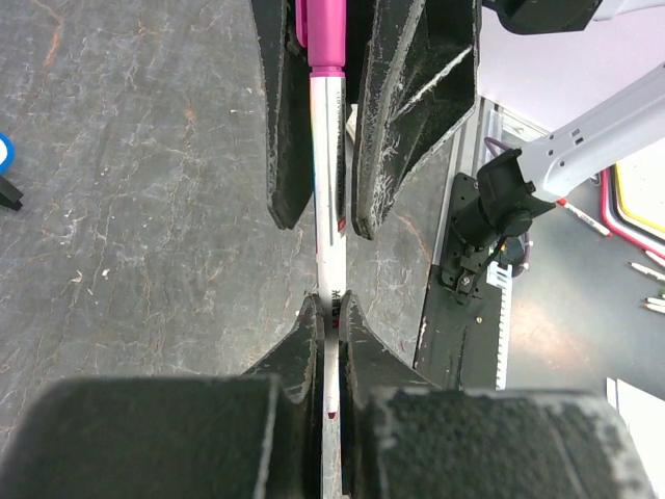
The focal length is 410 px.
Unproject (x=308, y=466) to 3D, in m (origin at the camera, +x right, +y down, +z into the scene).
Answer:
(-0.004, 0.031, 0.057)

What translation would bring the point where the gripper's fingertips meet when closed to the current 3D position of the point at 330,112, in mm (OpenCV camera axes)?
(0, -61, -26)

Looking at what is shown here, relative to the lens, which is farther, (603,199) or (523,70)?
(603,199)

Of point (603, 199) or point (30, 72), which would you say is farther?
point (603, 199)

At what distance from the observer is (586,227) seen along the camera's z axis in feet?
2.313

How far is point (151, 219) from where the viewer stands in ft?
1.467

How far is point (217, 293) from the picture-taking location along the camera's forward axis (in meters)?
0.440

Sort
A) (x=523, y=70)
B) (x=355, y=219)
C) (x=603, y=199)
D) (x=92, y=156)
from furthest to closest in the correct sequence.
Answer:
(x=603, y=199) > (x=523, y=70) > (x=92, y=156) > (x=355, y=219)

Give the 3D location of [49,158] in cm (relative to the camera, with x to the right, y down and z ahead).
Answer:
(-31.3, -9.9, 43.6)

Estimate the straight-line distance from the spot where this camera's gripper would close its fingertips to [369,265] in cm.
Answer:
37.4

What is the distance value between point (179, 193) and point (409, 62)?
39.9 cm

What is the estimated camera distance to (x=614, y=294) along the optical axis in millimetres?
658

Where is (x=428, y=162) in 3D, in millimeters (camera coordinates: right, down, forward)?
(140, -137, 635)

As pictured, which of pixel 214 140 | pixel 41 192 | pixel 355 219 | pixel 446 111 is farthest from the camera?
pixel 214 140

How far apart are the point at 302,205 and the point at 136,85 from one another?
0.474 m

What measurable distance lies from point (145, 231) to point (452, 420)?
1.521 ft

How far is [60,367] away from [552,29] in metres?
0.457

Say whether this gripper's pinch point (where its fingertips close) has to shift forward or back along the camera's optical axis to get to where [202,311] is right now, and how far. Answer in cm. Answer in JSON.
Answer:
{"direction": "forward", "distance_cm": 27.8}

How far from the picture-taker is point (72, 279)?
1.299 feet

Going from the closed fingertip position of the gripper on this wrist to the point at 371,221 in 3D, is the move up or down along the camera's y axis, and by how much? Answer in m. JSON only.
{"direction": "up", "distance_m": 0.028}

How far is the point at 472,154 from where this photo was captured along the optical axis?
680 millimetres

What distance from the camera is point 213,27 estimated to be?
59.5 centimetres

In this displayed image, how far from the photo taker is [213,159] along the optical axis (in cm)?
50.5

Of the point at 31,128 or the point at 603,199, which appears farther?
the point at 603,199

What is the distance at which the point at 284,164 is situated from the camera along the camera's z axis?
0.137m

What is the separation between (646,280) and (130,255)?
80.5 cm

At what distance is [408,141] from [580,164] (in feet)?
1.170
